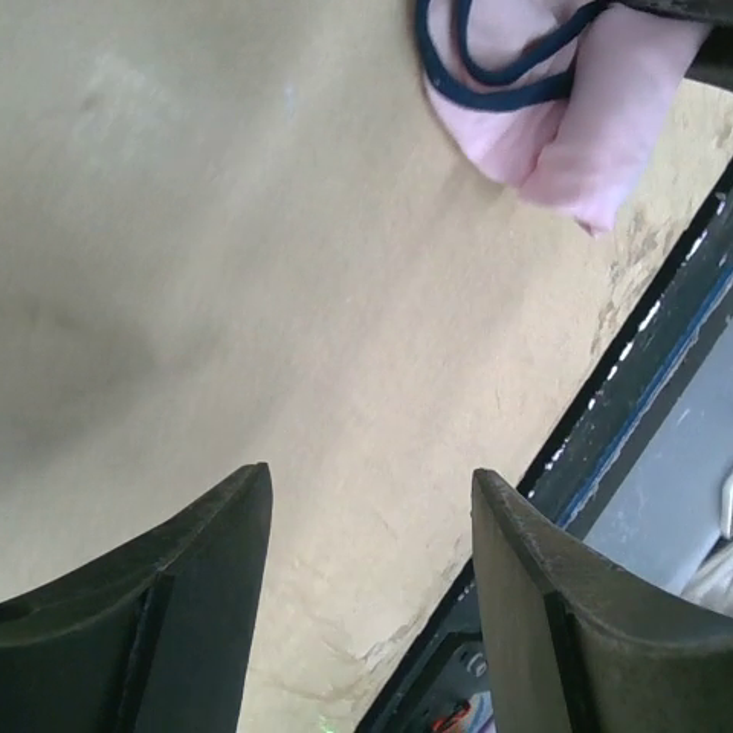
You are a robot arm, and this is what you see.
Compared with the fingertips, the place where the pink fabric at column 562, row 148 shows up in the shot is higher.
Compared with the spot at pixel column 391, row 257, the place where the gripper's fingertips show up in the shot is lower.
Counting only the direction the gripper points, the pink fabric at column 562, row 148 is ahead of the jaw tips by 9.7cm.
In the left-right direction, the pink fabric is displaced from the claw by 5.4cm to the right.
